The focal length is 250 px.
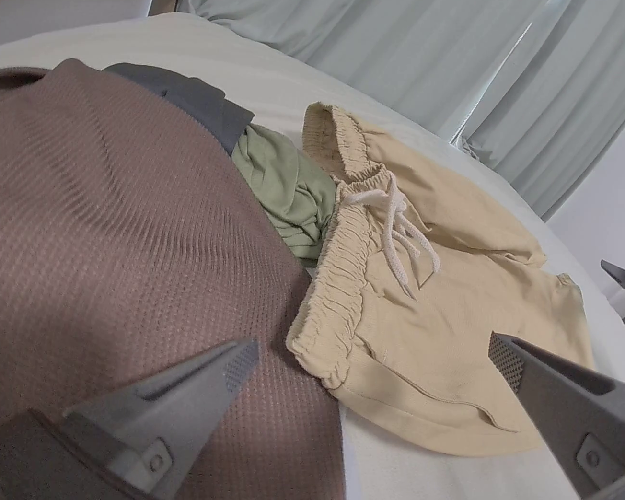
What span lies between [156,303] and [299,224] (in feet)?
0.361

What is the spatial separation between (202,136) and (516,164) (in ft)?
6.040

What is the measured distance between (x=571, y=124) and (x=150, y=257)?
206.7 centimetres

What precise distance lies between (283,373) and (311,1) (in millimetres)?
1114

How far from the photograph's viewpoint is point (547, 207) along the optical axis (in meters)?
1.435

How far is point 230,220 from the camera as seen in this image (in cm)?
13.4

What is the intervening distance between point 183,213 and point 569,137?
208.2cm

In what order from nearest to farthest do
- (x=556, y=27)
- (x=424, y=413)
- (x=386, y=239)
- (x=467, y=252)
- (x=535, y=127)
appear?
(x=424, y=413)
(x=386, y=239)
(x=467, y=252)
(x=556, y=27)
(x=535, y=127)

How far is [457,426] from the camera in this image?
10.7 centimetres

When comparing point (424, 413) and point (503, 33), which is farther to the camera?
point (503, 33)

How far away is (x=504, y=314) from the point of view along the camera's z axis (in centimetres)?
21.7

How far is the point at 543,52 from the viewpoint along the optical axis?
65.6 centimetres

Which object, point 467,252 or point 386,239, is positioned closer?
point 386,239

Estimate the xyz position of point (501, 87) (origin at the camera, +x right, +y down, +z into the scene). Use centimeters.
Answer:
(94.1, -83.1, 86.0)

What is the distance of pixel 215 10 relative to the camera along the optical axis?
26.62 inches

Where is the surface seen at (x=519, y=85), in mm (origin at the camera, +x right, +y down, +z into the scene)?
(1060, -859, 831)

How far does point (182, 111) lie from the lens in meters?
0.146

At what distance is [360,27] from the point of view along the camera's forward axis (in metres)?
0.752

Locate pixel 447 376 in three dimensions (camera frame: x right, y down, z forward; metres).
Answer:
(0.083, 0.085, 0.138)

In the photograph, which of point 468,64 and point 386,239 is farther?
point 468,64

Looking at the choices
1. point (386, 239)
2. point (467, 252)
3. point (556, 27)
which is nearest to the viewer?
point (386, 239)

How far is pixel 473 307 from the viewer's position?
0.687ft

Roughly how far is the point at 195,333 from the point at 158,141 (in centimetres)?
10.2
